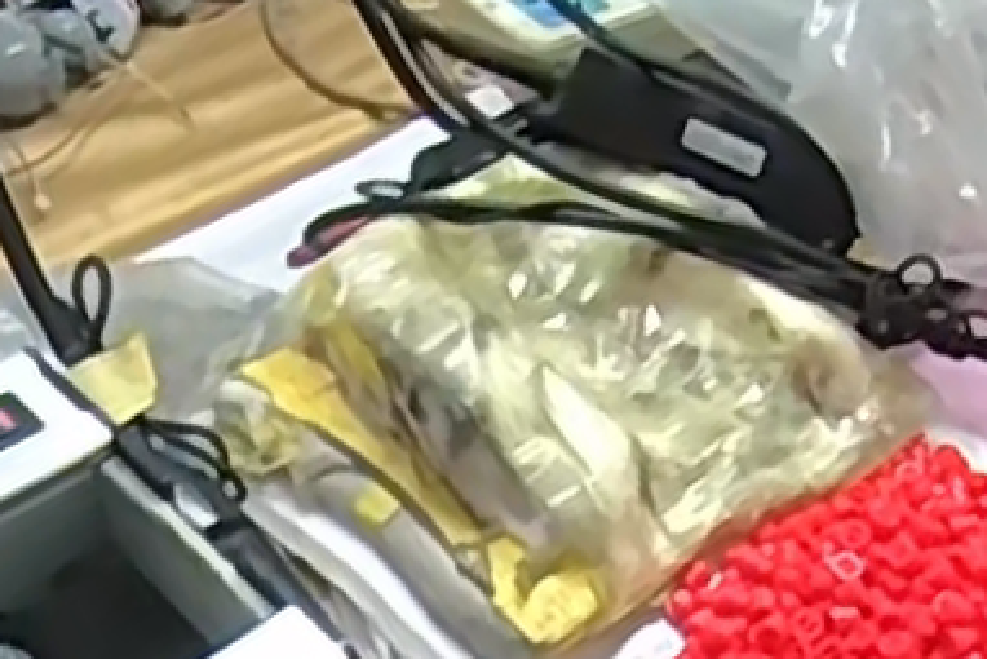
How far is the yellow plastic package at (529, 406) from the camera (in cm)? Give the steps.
Edges: (217, 424), (922, 392)
Real span ~ 22.2 cm
Span in pixels = sqrt((922 - 217)**2 + (424 - 392)**2) = 706 px
Focal length ~ 1760 px
Distance = focal length * real span / span in pixels = 1760 * 22.2 / 706 = 55.3 cm
